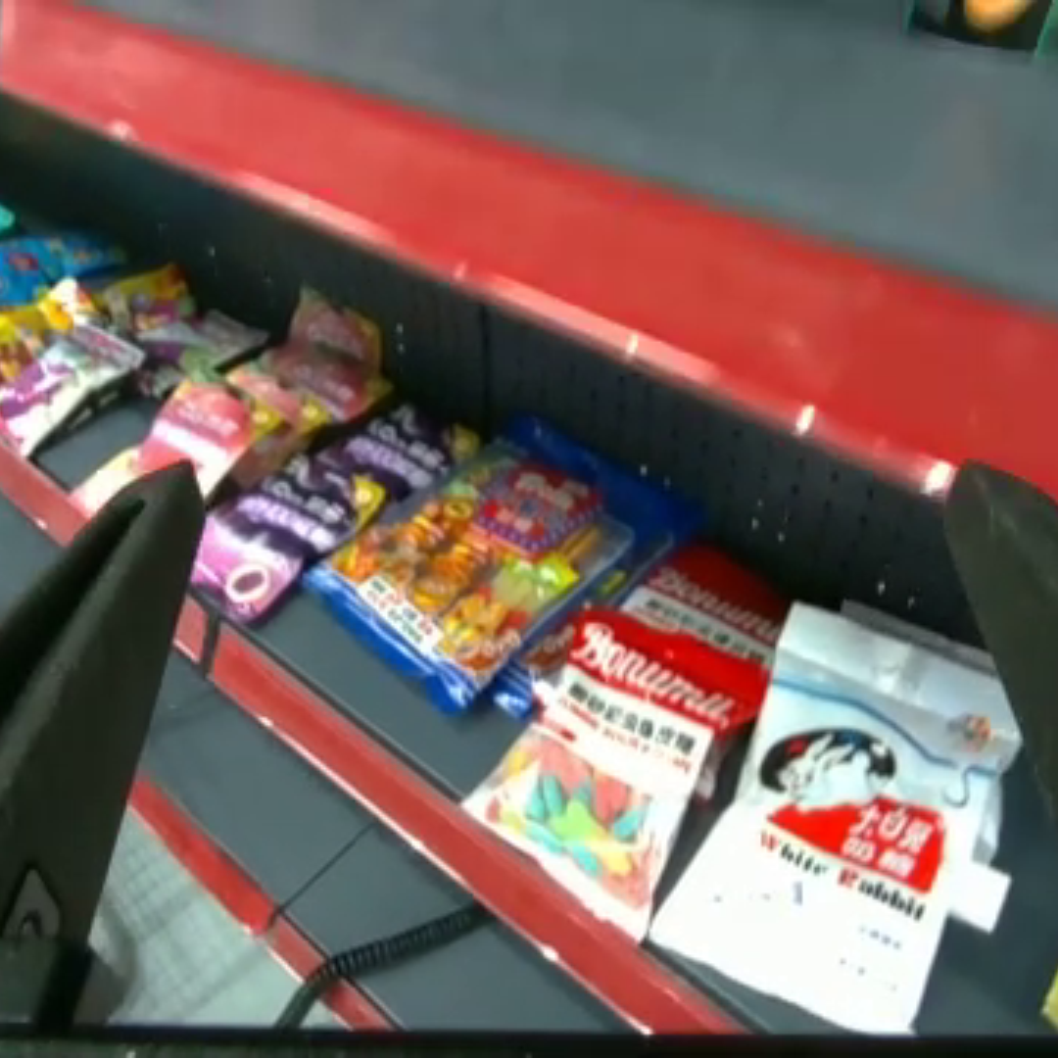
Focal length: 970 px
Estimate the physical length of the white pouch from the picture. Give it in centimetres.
22.3
